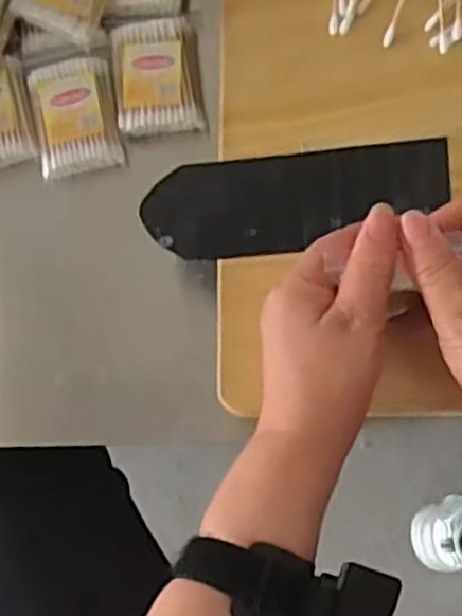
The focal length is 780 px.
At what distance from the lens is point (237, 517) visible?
336 mm

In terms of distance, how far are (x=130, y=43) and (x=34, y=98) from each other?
0.249ft

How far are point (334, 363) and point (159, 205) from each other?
0.176m

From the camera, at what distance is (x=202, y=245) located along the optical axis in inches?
18.63

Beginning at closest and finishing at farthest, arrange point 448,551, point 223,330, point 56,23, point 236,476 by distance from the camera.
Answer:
1. point 236,476
2. point 223,330
3. point 56,23
4. point 448,551

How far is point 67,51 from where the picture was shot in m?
0.546

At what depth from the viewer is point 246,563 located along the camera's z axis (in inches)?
12.72

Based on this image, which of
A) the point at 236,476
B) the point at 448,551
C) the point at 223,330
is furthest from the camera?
the point at 448,551

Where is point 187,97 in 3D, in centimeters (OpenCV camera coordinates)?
(-2.9, -13.8, 53.5)

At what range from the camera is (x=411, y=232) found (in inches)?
14.59

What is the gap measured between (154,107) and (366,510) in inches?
21.32

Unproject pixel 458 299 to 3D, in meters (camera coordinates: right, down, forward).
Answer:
(0.103, -0.004, 0.354)

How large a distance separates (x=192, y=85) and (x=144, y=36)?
0.045 metres

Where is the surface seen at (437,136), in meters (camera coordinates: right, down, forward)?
(0.120, -0.099, 0.465)

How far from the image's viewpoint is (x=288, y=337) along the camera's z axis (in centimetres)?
36.7

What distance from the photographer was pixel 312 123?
0.478m

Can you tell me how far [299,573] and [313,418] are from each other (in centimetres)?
6.9

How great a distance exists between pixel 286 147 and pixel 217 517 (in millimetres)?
236

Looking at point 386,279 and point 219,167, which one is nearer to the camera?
point 386,279

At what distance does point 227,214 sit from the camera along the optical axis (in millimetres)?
474

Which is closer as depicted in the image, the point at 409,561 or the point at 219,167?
the point at 219,167

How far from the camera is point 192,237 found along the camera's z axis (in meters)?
0.474

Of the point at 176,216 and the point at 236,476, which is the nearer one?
the point at 236,476
